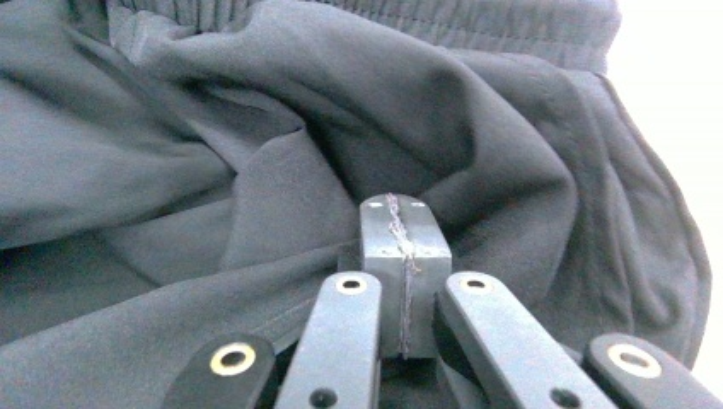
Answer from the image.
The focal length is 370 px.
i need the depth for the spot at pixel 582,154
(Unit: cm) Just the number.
13.8
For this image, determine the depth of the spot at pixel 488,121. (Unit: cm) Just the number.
12.0
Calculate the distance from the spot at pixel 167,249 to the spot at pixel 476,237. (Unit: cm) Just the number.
13.6
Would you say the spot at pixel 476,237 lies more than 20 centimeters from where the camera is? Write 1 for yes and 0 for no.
0
